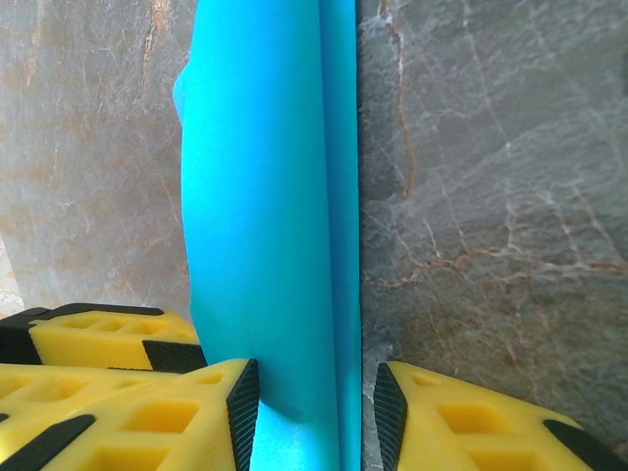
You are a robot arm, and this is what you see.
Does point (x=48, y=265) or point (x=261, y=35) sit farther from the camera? Point (x=48, y=265).
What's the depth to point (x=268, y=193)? 7.8 cm.
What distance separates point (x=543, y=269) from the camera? 6.3 cm.
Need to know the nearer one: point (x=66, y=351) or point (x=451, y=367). Point (x=451, y=367).
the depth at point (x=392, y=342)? 8.9 cm.
